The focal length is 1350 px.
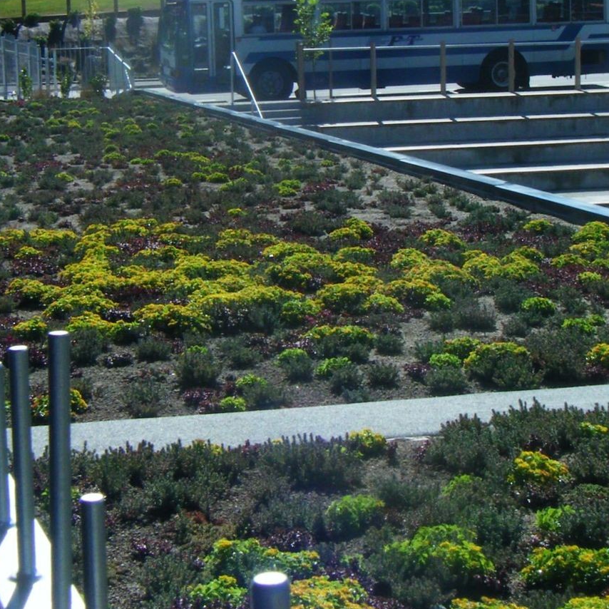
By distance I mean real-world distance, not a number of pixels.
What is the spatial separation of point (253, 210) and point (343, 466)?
7560 millimetres

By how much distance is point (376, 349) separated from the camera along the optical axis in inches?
321

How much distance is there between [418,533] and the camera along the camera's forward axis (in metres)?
4.88

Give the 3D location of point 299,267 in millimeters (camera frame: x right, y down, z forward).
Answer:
(-34, -271, 9917)

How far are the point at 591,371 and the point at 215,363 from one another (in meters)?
2.13

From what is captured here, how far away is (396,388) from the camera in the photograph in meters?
7.46

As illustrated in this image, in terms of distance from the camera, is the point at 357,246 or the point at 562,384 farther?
the point at 357,246

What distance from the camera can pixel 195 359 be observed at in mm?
7519

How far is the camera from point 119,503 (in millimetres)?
5355

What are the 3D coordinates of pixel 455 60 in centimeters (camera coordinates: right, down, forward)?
(332, -535, 2939)

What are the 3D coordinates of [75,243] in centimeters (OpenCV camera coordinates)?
(-190, -51, 1118)

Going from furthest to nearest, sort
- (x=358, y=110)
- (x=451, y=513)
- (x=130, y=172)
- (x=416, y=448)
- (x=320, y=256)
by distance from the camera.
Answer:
(x=358, y=110) > (x=130, y=172) > (x=320, y=256) > (x=416, y=448) > (x=451, y=513)

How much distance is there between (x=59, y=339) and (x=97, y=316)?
7.38m

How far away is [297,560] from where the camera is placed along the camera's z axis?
4692 mm

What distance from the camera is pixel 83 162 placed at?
54.7ft

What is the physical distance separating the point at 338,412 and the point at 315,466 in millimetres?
1109

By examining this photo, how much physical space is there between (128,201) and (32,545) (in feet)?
39.5

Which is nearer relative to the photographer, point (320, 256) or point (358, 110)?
point (320, 256)

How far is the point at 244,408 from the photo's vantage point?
23.0ft

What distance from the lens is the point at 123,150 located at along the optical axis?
57.5 feet

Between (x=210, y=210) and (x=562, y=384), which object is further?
(x=210, y=210)

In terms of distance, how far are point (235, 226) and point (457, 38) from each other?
18.6 metres

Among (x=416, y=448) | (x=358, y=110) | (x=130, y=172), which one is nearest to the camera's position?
(x=416, y=448)
